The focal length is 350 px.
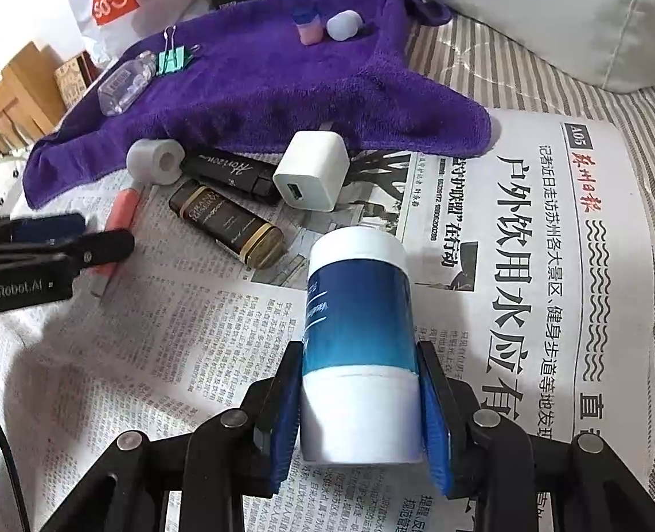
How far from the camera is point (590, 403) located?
9.2 cm

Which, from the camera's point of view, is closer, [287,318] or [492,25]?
[287,318]

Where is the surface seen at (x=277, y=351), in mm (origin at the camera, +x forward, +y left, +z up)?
(136, 20, -34)

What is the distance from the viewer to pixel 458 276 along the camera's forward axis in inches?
5.18

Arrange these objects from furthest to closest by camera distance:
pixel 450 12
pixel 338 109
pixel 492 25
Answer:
pixel 450 12 → pixel 492 25 → pixel 338 109

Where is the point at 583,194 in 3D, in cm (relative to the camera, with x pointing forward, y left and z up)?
(12.7, -11.5, 3.3)

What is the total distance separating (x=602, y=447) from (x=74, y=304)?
0.26m

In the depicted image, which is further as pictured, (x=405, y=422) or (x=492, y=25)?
(x=492, y=25)

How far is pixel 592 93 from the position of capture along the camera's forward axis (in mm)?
169

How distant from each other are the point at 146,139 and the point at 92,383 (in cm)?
15.0

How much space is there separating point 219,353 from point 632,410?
16.6 centimetres

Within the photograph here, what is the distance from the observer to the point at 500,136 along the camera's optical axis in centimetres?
15.5

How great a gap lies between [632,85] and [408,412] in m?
0.27

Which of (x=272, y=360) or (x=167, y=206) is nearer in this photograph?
(x=272, y=360)

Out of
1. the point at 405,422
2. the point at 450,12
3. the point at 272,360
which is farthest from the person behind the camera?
the point at 450,12

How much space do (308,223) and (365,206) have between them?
0.090 ft

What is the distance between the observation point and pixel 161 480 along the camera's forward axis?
0.214 feet

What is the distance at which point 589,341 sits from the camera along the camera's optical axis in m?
0.10

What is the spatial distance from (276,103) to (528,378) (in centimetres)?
17.0

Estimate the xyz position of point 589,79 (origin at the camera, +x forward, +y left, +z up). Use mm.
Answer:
(171, -180, 132)

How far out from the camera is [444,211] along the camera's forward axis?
0.15 metres

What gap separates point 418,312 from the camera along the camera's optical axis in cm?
12.9

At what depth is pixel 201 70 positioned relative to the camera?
28.5 centimetres
